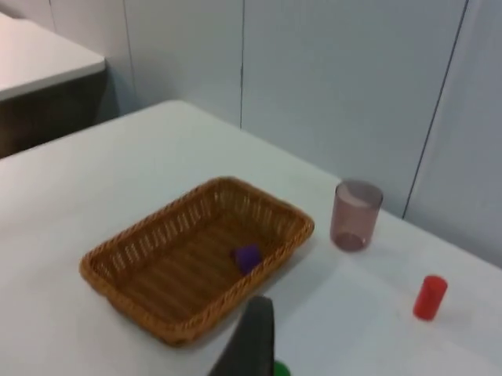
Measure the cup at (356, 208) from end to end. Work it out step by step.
Actual span ~ 10.8 cm
Endpoints: (352, 250), (360, 181)
Span in pixels = sqrt((360 - 352)**2 + (250 - 181)**2) = 69 px
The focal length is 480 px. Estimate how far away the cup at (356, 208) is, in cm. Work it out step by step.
Distance = focal length * actual span / span in pixels = 480 * 10.8 / 69 = 75.1 cm
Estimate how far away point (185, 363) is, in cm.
57.2
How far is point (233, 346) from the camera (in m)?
0.091
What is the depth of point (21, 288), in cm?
65.5
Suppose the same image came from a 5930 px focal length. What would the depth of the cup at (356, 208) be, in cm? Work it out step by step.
Distance = focal length * actual span / span in pixels = 5930 * 10.8 / 69 = 928.2 cm
